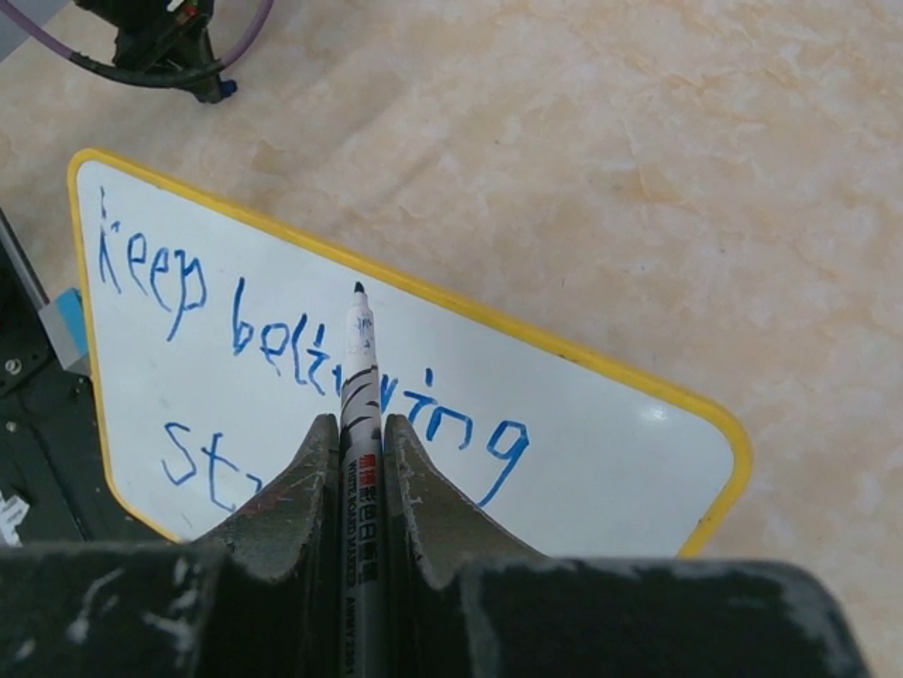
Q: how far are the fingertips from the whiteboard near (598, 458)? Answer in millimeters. 131 mm.
